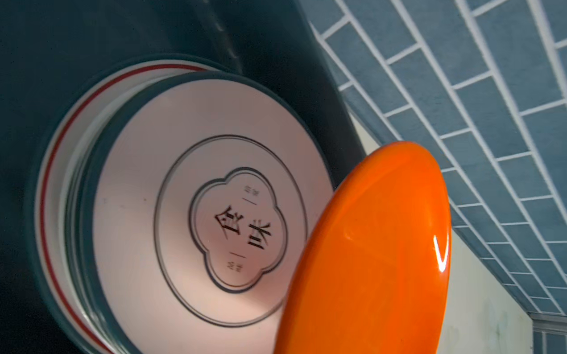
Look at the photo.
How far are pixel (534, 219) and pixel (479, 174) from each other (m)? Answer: 0.129 m
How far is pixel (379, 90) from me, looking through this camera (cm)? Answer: 37.4 cm
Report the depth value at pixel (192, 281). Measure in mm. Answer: 168 mm
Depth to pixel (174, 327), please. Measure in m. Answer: 0.153 m
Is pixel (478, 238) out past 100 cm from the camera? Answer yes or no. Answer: no
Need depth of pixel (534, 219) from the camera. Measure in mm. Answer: 464 mm
